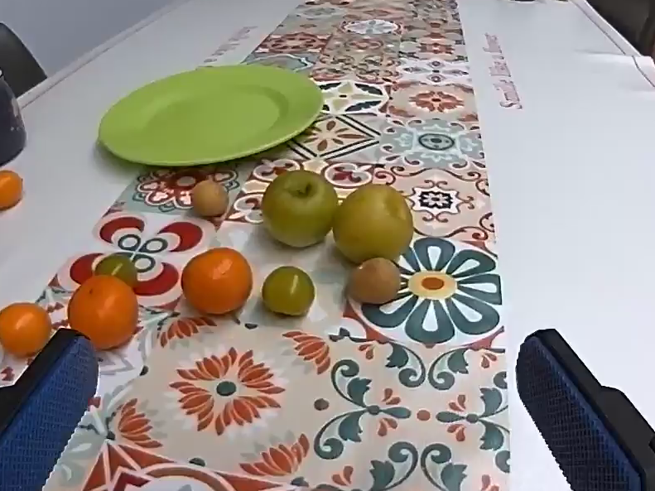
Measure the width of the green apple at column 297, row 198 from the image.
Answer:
4.6 cm
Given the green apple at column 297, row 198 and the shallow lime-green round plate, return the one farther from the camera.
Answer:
the shallow lime-green round plate
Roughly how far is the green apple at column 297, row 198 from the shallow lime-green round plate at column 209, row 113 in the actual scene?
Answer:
23.2 cm
